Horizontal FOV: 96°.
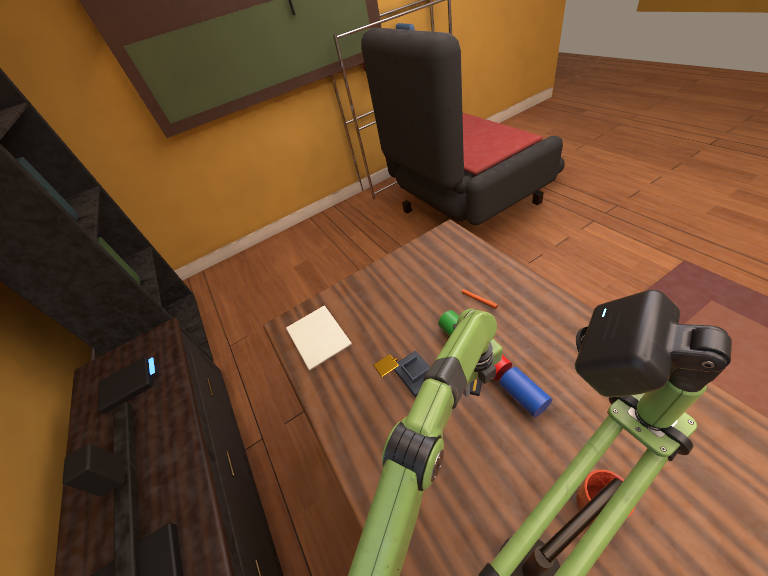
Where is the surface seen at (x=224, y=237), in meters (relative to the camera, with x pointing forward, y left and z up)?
(2.976, 1.372, 0.435)

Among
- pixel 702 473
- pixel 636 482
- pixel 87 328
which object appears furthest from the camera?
pixel 87 328

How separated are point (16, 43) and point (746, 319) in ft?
13.296

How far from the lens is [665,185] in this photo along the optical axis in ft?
8.600

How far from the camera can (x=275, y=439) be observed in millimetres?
1814

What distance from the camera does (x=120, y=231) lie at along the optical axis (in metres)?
2.256

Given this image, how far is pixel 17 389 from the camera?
1.675 meters

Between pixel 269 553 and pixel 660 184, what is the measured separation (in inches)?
133.87

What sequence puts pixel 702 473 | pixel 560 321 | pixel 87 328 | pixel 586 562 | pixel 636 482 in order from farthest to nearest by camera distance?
pixel 87 328 > pixel 560 321 > pixel 702 473 > pixel 636 482 > pixel 586 562

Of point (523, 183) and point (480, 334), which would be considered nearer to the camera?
point (480, 334)

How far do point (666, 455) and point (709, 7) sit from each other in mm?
7834

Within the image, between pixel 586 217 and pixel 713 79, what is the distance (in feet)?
9.264

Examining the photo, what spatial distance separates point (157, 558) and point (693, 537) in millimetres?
1376

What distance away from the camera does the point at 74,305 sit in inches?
64.96

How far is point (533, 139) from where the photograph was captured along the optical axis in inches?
90.49

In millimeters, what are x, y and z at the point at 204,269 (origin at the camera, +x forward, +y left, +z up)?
(3005, 1559, 161)

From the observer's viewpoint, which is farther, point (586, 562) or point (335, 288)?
point (335, 288)

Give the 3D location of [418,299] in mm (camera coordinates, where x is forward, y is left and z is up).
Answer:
(1227, -122, -41)

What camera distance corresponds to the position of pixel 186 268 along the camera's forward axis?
9.570 ft

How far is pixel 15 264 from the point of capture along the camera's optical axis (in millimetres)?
1449

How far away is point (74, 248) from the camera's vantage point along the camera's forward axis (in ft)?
5.012

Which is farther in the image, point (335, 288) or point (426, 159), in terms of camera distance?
point (426, 159)

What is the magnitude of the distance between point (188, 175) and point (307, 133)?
0.980 meters
